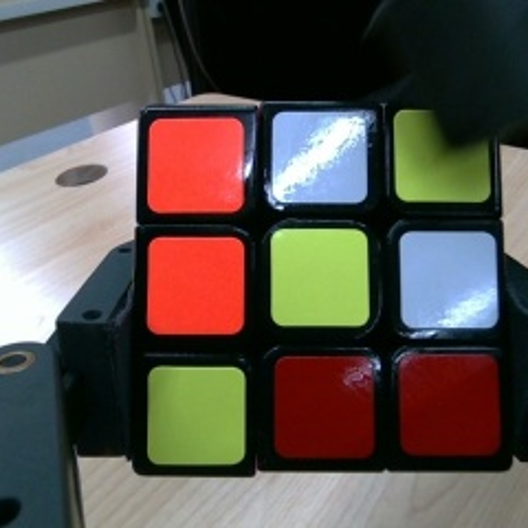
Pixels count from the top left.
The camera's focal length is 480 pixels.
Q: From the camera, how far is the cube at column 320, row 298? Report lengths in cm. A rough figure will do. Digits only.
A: 8
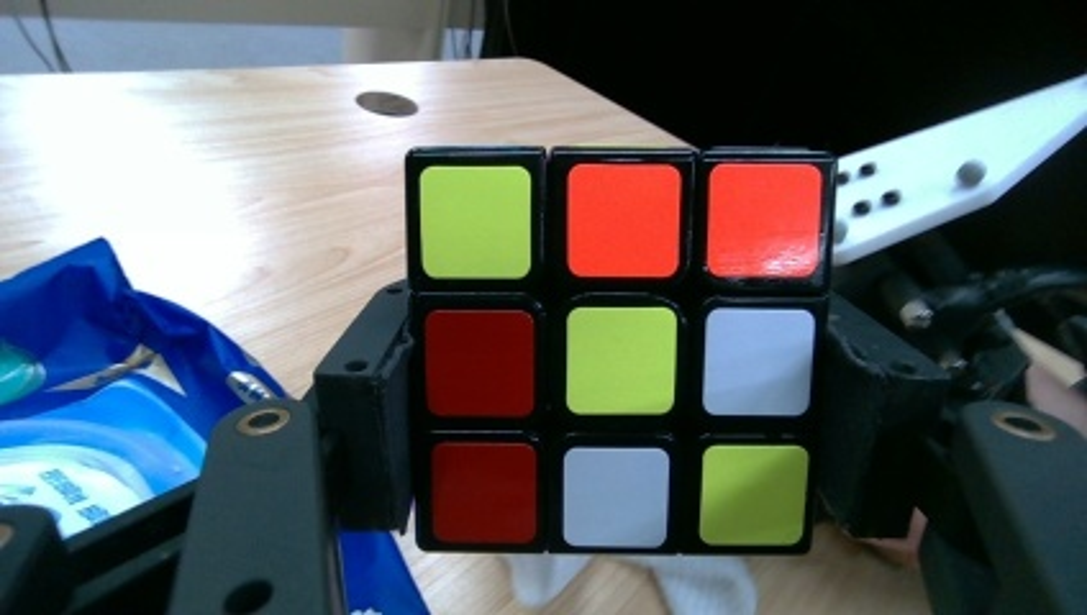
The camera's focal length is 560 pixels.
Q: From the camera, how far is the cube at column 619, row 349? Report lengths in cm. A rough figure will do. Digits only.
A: 8
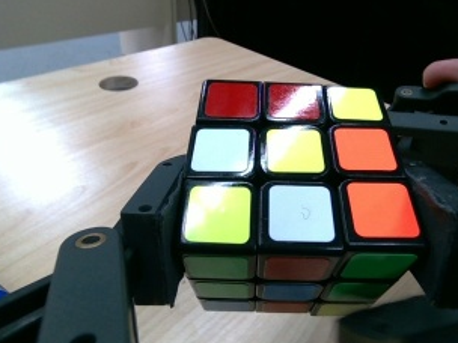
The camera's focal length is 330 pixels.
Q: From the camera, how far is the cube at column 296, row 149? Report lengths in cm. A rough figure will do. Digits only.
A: 8
